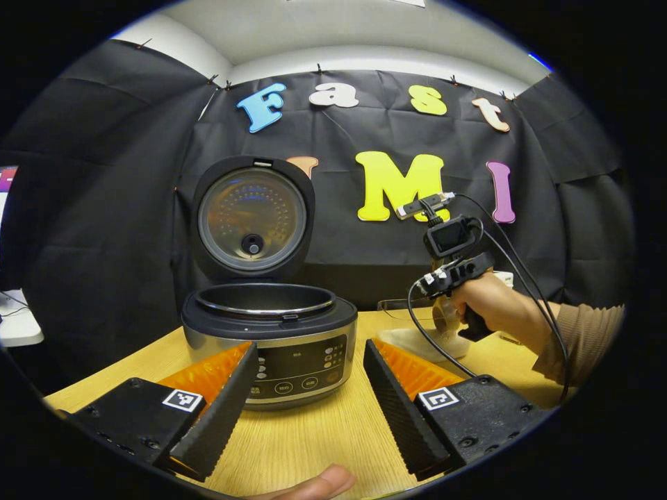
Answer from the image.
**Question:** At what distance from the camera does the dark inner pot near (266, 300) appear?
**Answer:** Estimated at 341mm.

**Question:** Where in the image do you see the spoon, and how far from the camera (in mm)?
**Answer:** There isn't a spoon in this view.

